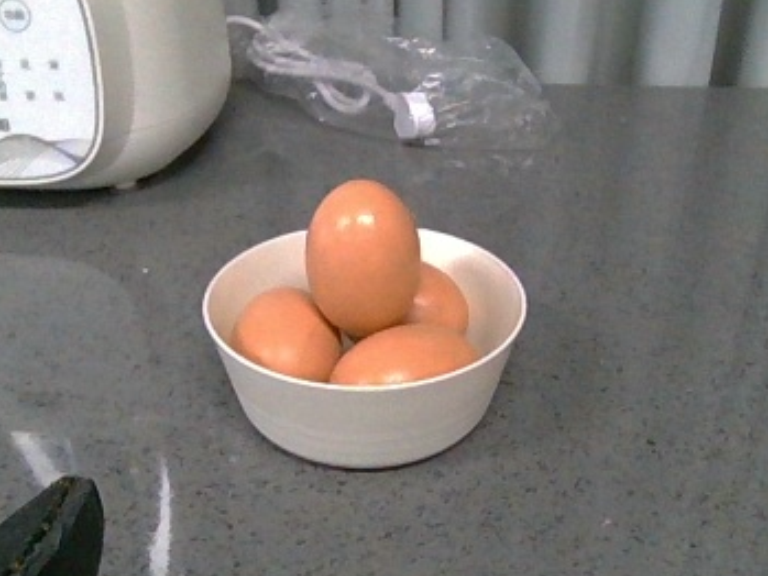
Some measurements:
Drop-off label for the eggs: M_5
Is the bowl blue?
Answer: No, it's white.
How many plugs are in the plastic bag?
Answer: There is one plug in the bag.
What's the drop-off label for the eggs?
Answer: M_5
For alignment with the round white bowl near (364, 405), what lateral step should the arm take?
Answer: 1.0 centimeters left
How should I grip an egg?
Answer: Gently, as the shell can crack.
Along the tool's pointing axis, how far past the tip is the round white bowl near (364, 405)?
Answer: Around 15.2 centimeters
